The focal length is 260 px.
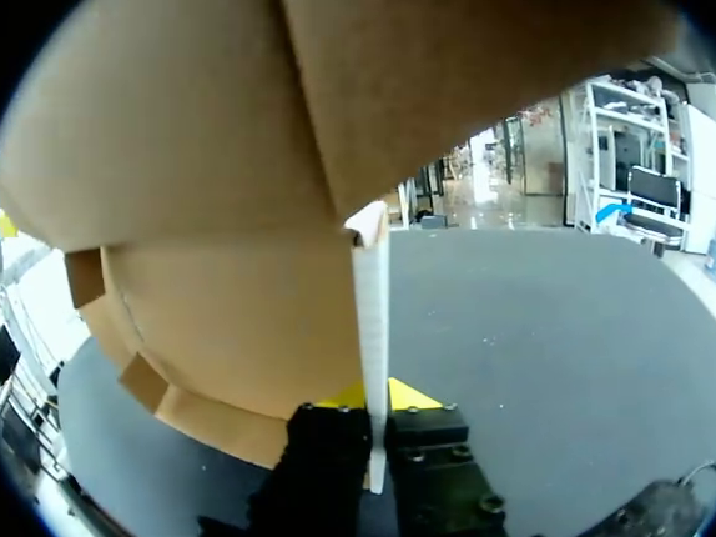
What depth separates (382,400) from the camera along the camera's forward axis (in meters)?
0.073

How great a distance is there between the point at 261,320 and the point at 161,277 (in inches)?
2.59

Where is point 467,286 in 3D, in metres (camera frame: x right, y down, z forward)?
(0.133, 0.022, 0.300)

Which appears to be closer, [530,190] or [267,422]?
[267,422]

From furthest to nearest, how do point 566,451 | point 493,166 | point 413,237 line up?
point 493,166, point 413,237, point 566,451

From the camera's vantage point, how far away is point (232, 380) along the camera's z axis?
0.139m

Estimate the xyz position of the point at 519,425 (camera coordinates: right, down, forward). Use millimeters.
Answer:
(106, 104, 126)

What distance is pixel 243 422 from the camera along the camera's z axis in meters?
0.145

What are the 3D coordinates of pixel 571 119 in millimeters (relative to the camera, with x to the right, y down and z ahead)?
(2391, -1766, 1858)

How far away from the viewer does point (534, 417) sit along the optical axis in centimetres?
12.6

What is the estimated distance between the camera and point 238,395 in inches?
5.74

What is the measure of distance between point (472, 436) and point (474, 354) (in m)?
0.081

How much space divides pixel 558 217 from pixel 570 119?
4.236 ft

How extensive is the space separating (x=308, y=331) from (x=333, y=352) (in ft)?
0.047

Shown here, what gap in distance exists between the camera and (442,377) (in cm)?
18.5

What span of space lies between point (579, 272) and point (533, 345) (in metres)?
0.183

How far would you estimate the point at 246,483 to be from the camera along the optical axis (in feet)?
0.396

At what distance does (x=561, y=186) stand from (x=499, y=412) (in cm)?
347.7

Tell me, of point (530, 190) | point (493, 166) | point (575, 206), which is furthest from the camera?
point (493, 166)

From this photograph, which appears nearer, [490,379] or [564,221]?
[490,379]

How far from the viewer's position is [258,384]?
0.134 meters

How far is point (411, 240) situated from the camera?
0.482 metres

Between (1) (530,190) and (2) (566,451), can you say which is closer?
(2) (566,451)
